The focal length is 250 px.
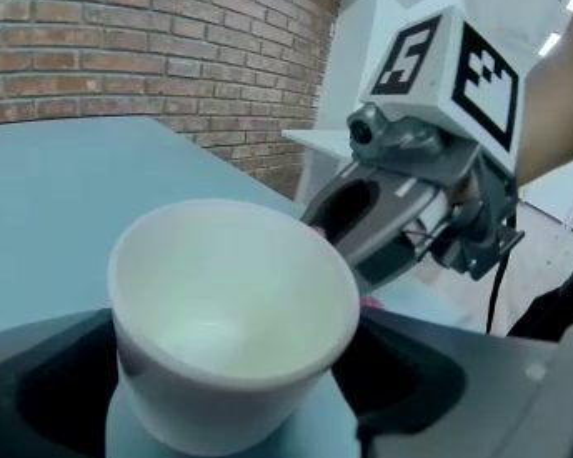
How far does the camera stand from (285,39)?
0.80 m

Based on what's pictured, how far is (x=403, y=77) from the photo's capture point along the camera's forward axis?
0.13 metres

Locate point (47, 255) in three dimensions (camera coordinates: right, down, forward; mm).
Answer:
(-185, 30, 144)

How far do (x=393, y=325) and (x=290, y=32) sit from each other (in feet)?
3.46

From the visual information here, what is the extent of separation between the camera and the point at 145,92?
1.750ft

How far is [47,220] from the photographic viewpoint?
170mm

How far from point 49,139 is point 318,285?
19.88 inches

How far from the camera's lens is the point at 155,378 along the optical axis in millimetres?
68

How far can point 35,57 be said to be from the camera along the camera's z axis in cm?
28.0

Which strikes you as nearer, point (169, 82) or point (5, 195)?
point (5, 195)

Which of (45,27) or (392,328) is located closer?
(392,328)

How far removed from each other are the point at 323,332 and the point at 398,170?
100mm

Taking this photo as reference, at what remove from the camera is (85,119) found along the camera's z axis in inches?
17.08

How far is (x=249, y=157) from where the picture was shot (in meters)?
0.99

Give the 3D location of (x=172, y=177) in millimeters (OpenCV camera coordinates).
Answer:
(-153, -68, 310)

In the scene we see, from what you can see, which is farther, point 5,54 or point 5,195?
point 5,54

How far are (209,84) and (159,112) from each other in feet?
0.63

